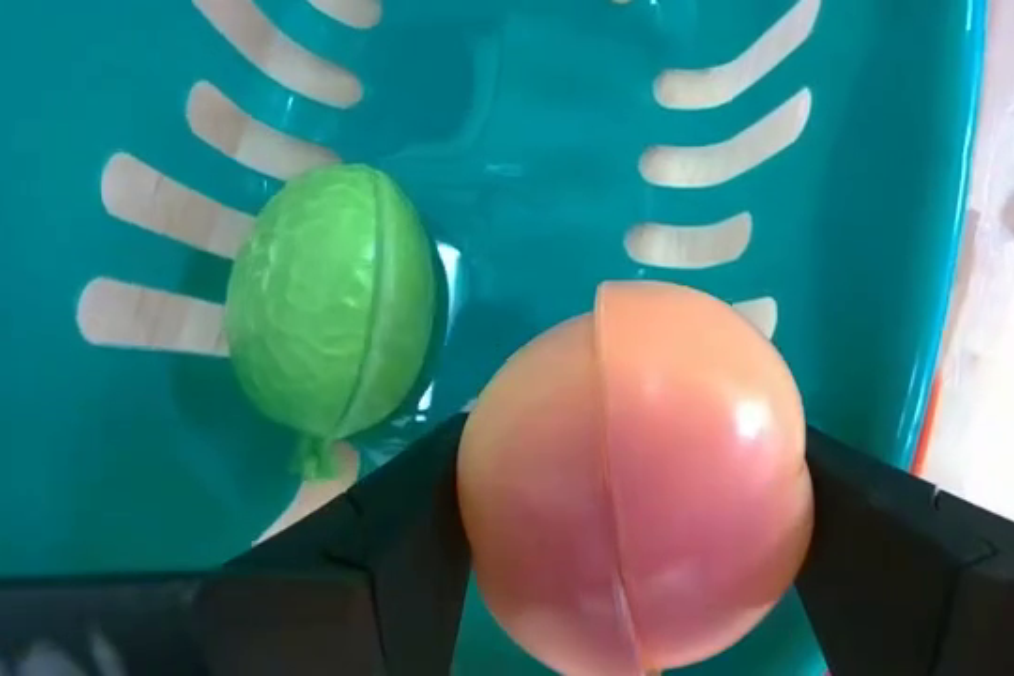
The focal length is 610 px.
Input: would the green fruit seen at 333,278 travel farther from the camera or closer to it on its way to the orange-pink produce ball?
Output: closer
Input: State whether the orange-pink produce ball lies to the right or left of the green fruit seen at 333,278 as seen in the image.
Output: right
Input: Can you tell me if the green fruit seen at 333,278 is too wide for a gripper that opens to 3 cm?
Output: yep
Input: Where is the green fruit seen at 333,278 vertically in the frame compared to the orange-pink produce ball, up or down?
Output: up
